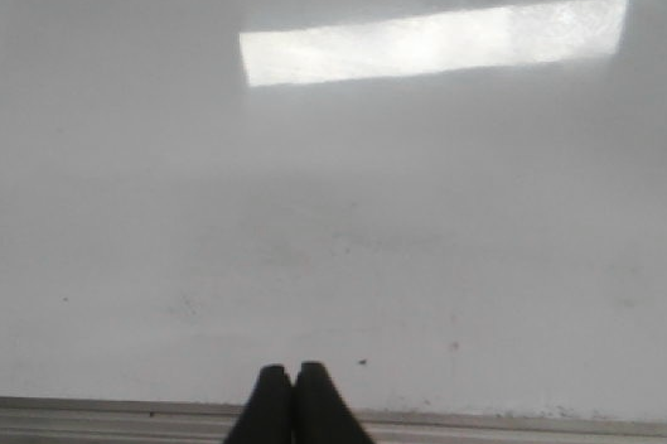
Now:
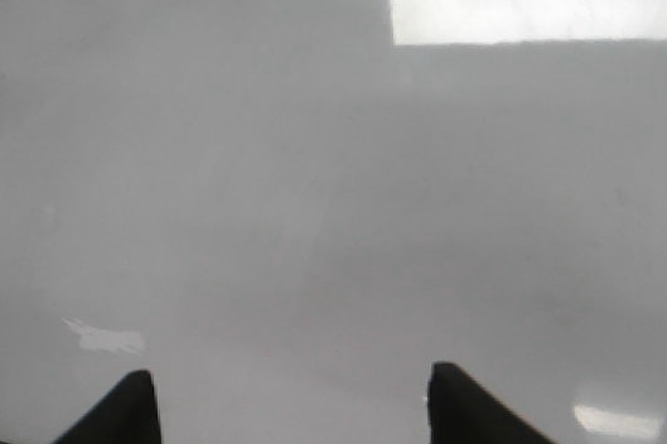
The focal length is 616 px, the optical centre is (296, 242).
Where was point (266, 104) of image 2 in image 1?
out of view
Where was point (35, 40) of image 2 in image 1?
out of view
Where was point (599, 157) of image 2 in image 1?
out of view
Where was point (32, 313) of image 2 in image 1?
out of view
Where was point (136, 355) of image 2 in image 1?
out of view
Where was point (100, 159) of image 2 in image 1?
out of view
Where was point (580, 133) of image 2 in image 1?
out of view
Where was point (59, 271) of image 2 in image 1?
out of view
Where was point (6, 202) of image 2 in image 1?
out of view
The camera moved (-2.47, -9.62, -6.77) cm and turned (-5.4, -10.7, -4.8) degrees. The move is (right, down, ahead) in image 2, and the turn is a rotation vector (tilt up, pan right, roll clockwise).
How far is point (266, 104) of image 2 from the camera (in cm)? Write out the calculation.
In image 1: out of view, so can't triangulate
Depth by eye ~ 27.8 cm
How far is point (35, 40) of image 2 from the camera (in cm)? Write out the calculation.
In image 1: out of view, so can't triangulate
Depth by eye ~ 31.8 cm
